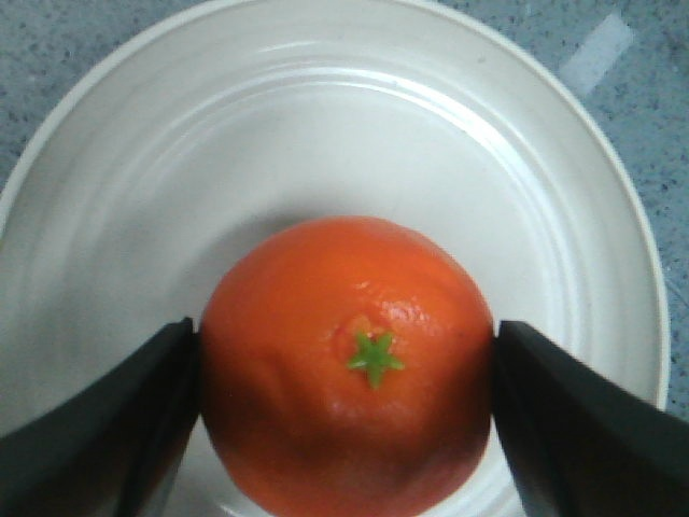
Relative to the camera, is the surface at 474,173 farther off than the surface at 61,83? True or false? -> true
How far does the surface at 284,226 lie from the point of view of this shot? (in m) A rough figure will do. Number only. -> 0.17
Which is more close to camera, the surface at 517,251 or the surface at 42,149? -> surface at 42,149
